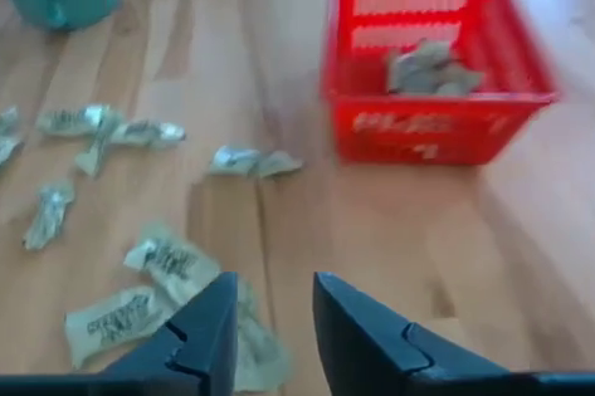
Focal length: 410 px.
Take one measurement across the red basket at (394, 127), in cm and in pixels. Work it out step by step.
Real size ≈ 11.1 cm
Opposite edges: (322, 82), (552, 82)
Size in the image = 552 − 322 = 230 px
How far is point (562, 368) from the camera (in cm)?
17.1
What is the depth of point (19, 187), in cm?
28.7
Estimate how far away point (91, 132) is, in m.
0.311
